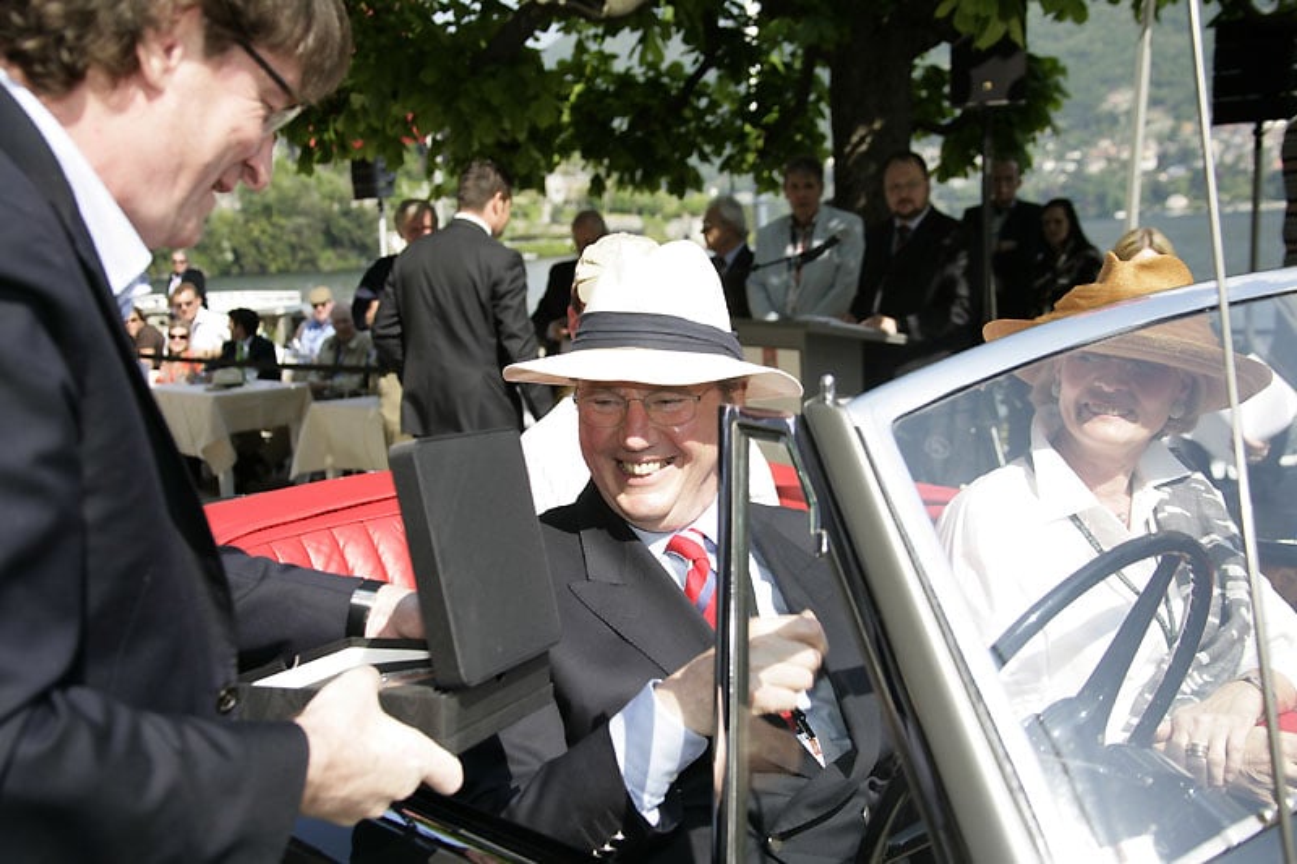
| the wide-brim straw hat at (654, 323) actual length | 0.36 m |
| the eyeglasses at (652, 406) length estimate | 0.14 m |
